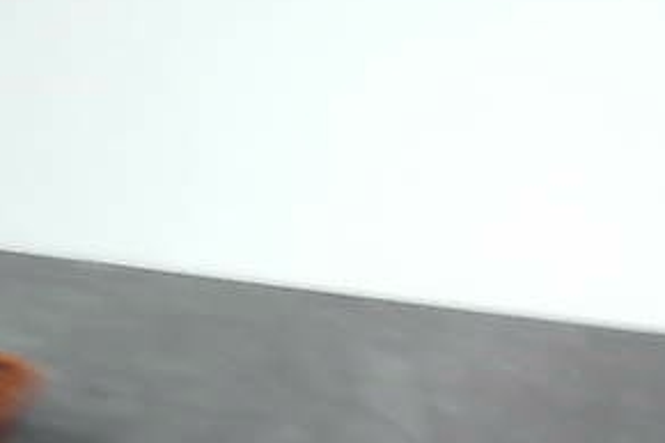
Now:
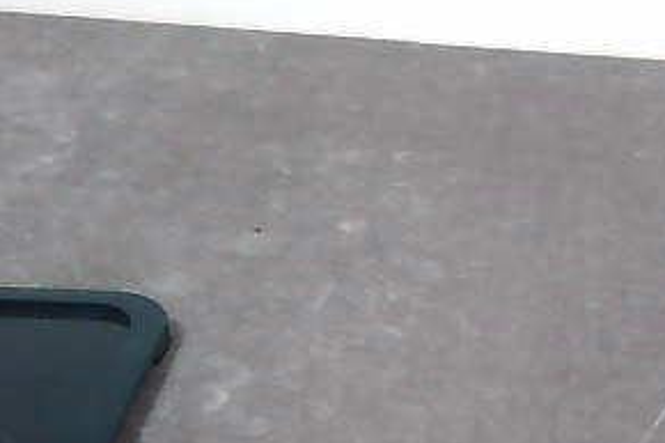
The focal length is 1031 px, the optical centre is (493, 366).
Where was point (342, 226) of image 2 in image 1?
out of view
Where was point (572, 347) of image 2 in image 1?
out of view
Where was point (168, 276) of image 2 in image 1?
out of view
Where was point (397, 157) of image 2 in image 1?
out of view
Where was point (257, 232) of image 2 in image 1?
out of view
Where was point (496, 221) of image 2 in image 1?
out of view
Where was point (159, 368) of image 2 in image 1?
out of view
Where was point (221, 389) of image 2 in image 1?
out of view
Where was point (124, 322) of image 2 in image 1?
out of view
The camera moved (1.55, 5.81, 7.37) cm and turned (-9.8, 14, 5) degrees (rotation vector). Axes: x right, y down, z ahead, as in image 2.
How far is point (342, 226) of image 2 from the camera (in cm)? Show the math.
Same point in image 1: out of view, so can't triangulate
Estimated depth ≈ 45.9 cm
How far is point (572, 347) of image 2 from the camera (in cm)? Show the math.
Same point in image 1: out of view, so can't triangulate
Estimated depth ≈ 39.0 cm
